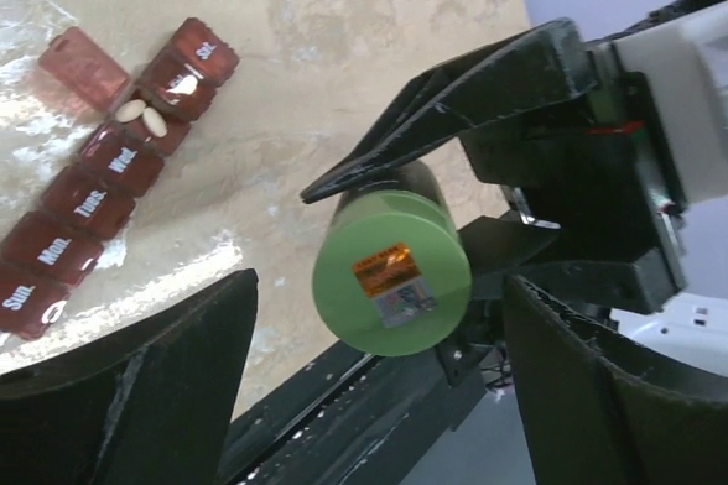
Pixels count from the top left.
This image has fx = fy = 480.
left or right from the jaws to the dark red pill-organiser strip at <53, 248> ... left
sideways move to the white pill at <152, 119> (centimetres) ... left 14
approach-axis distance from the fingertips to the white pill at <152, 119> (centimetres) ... 15
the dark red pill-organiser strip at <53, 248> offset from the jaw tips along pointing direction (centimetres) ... 6
